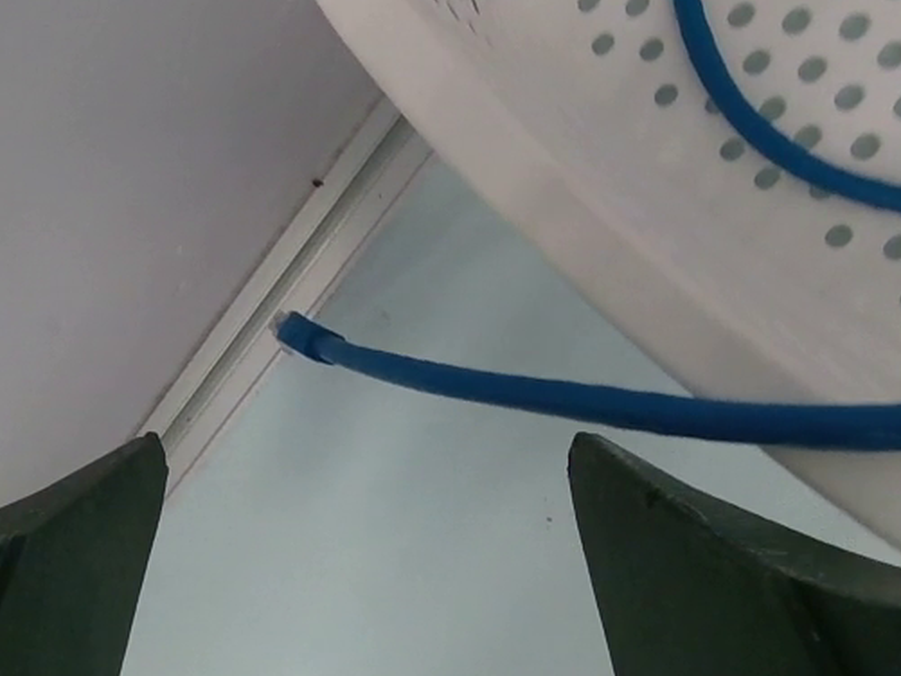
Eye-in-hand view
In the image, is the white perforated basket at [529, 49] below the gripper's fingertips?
no
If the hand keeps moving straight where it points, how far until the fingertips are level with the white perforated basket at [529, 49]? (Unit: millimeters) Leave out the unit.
93
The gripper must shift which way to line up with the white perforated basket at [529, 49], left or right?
right
